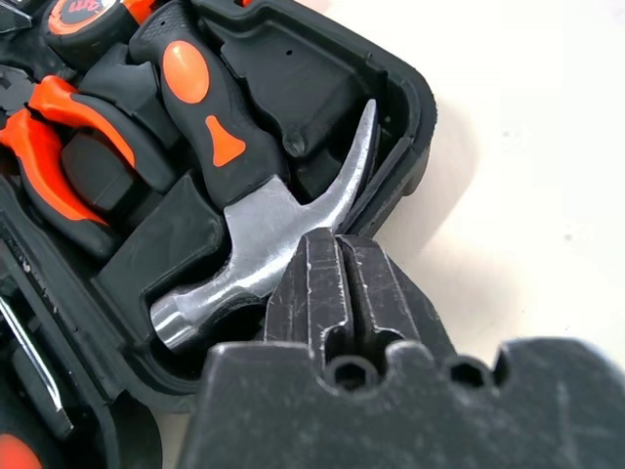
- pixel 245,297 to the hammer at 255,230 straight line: 2.0cm
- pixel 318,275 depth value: 7.2cm
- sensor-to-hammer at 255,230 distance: 11.8cm
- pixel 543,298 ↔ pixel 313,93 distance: 10.1cm
